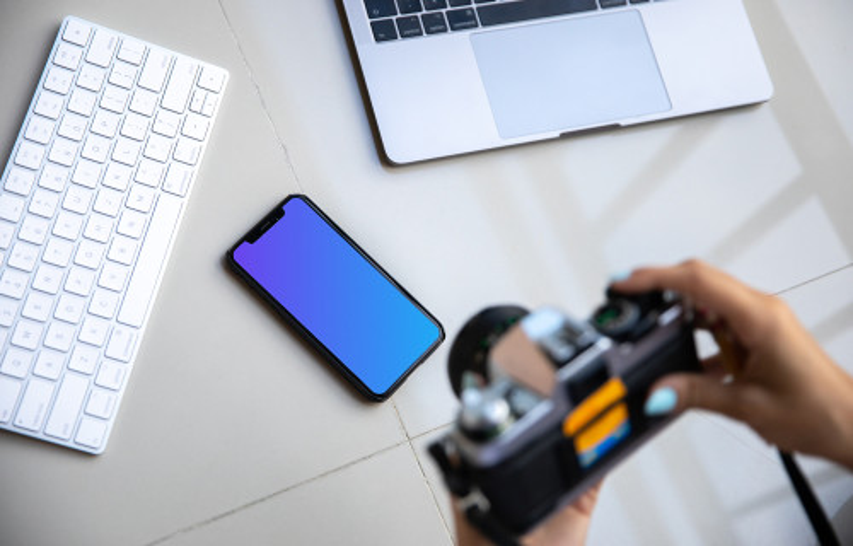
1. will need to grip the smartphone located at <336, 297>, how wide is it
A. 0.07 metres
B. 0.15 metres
A.
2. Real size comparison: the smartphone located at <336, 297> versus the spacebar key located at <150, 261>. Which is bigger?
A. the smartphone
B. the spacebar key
A.
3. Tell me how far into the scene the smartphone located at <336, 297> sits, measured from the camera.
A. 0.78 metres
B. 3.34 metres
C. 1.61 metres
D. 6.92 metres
A.
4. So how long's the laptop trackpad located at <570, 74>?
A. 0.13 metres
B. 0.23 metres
A.
